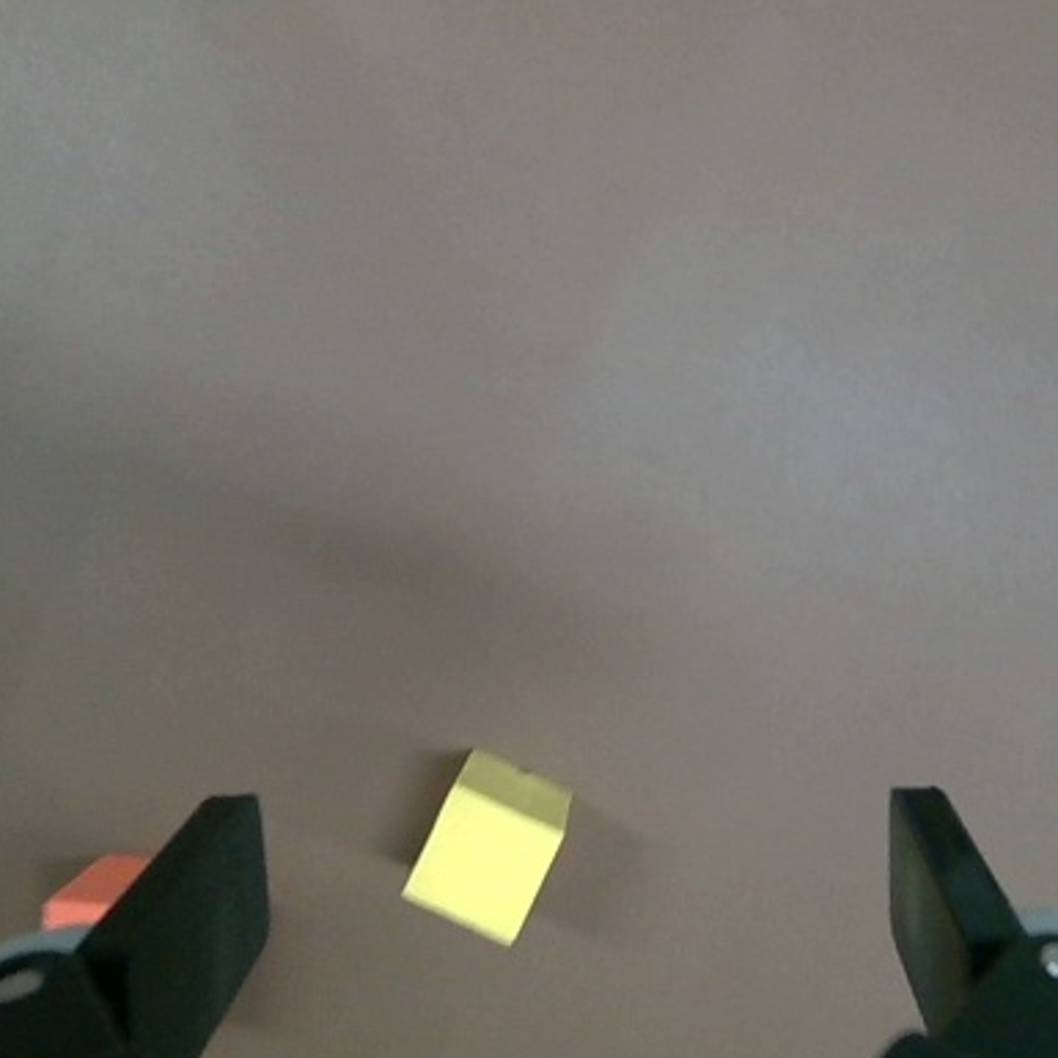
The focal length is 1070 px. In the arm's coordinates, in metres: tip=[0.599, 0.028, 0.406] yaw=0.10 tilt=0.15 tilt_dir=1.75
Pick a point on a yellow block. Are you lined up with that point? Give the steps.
Yellow block: pixel (482, 867)
Spot straight below the gripper: (632, 549)
Offset right in the image: about -0.072 m
Offset up in the image: about -0.146 m
Image right, in the arm's axes = (cos(yaw), sin(yaw)) = (cos(0.10), sin(0.10)) = (0.995, 0.100)
Image up, in the arm's axes = (-sin(yaw), cos(yaw)) = (-0.100, 0.995)
Move = offset right * image right + offset up * image up = -0.072 * (0.995, 0.100) + (-0.146) * (-0.100, 0.995) = (-0.057, -0.152) m
Target = tip + move = (0.599, 0.028) + (-0.057, -0.152) = (0.542, -0.124) m
Length of the move = sqrt((-0.057)^2 + (-0.152)^2) = 0.162 m
Lined up (within 0.02 m)? 0.162 >= 0.02, so no
